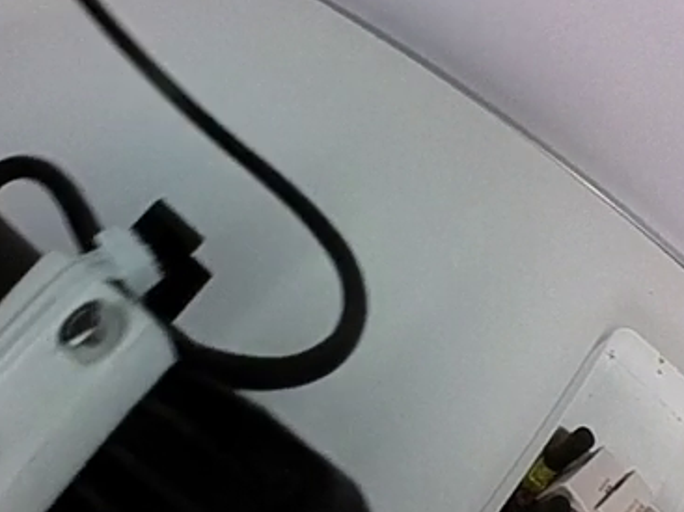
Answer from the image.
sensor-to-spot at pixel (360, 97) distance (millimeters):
566
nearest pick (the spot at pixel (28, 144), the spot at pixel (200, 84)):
spot at pixel (28, 144)
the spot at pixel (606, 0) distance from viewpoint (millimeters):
480
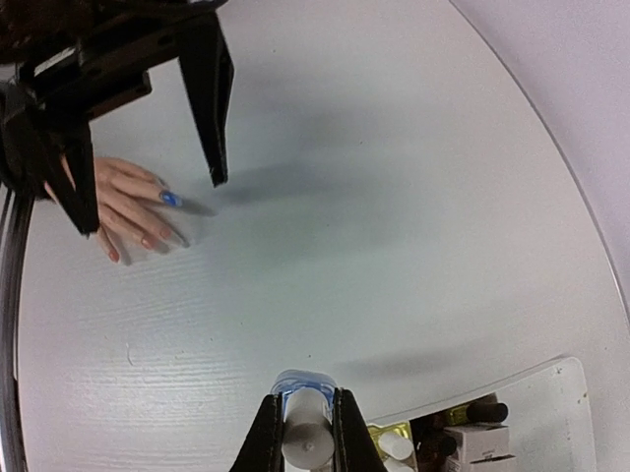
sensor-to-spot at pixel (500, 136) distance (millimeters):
382
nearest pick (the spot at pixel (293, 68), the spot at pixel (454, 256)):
spot at pixel (454, 256)
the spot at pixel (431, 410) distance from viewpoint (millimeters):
226
